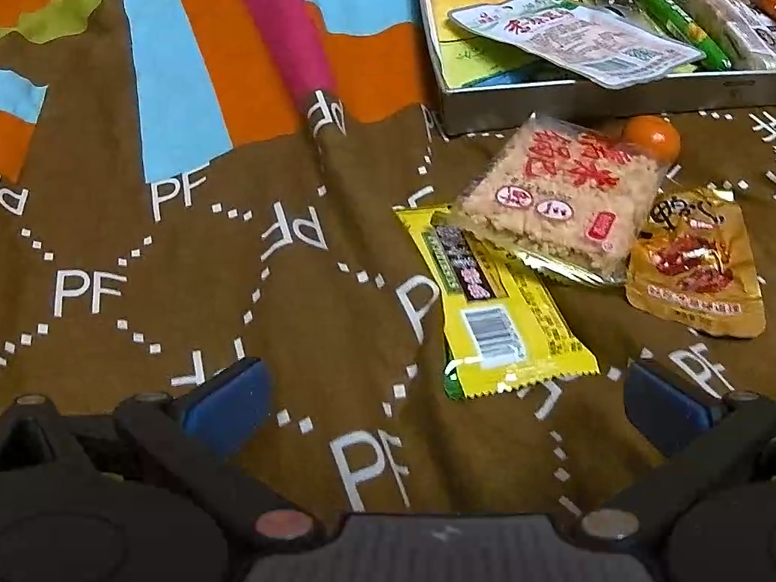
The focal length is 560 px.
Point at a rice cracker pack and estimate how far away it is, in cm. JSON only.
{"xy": [557, 197], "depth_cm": 23.9}
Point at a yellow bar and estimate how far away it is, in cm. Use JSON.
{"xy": [496, 300], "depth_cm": 21.2}
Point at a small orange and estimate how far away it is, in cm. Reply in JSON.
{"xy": [652, 138], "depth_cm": 28.2}
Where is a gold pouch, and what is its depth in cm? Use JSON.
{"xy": [694, 268], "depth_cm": 23.0}
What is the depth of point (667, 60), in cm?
30.3
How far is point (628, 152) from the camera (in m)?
0.28
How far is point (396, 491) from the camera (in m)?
0.15
